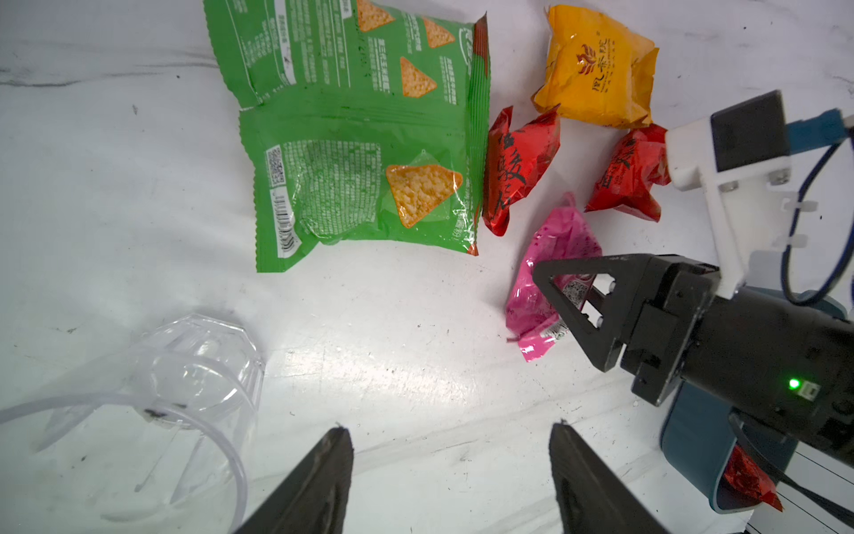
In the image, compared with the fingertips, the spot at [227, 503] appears lower.
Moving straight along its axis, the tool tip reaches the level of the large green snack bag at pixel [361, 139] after 3.4 in.
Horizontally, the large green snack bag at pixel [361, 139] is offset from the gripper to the left.
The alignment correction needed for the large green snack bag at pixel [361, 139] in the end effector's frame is 1.4 in to the left and 2.9 in up.
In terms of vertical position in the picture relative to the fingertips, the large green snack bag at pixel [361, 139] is further up.
